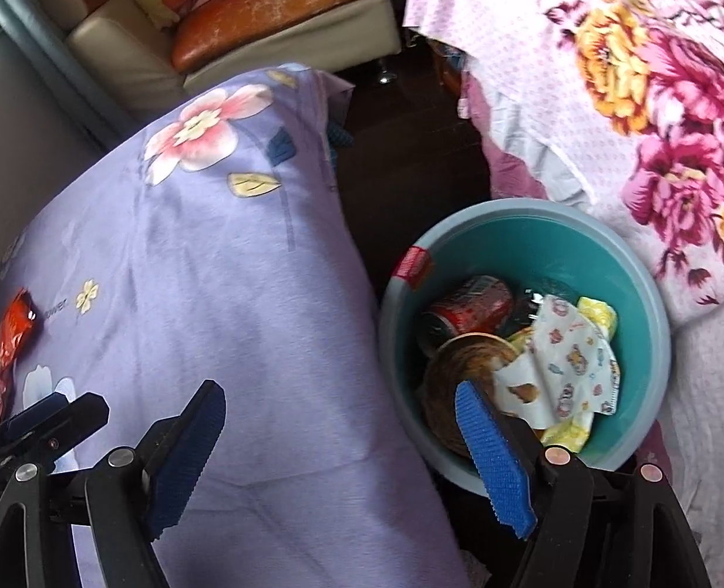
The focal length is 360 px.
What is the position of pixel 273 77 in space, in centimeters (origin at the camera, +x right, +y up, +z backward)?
(-10.0, 25.3, -35.8)

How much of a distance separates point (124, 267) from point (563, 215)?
38.9cm

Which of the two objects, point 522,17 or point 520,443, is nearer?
point 520,443

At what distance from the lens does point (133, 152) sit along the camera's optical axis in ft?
1.189

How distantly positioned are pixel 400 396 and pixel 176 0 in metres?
1.328

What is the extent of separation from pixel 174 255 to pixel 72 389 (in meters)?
0.166

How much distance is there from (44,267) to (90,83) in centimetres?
67.0

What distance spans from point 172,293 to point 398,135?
0.903 metres

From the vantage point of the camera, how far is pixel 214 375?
0.217 metres

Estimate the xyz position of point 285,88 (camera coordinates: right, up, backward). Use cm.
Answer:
(-8.3, 22.8, -34.8)

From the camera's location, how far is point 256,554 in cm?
16.4

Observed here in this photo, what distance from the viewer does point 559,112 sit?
12.41 inches

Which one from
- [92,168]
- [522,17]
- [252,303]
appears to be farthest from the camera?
[92,168]

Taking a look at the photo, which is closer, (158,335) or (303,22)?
(158,335)

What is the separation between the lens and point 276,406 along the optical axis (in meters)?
0.201

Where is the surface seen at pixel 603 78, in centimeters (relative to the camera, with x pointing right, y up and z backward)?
(22.1, 19.1, -22.7)

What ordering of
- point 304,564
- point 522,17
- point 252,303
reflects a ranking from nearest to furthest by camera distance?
point 304,564 → point 252,303 → point 522,17

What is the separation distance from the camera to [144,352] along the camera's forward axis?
0.787 feet

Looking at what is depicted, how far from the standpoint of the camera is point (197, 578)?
0.161m

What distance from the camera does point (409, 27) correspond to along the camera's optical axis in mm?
523

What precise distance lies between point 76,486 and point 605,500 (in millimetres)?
125

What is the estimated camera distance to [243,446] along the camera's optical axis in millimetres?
194

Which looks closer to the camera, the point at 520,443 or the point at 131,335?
the point at 520,443
